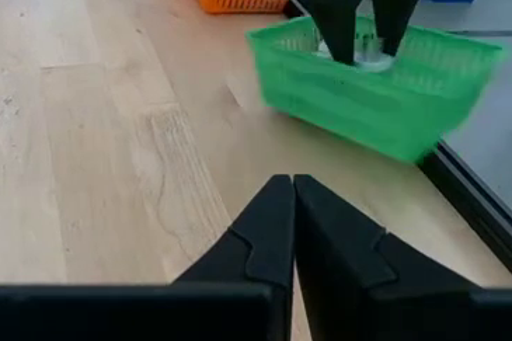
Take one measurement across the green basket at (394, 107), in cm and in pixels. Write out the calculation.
Actual size ≈ 15.1 cm
Edge pixels: (255, 55), (470, 107)
Size in the image = √((470 - 255)² + (107 - 55)²) = 221 px
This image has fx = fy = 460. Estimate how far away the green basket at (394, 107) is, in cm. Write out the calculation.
Depth = focal length × actual size / size in the image = 460 × 15.1 / 221 = 31.4 cm
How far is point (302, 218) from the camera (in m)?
0.085
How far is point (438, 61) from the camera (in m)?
0.349
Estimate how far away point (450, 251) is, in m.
0.285
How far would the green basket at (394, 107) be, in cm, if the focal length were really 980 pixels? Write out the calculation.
Depth = focal length × actual size / size in the image = 980 × 15.1 / 221 = 67.0 cm
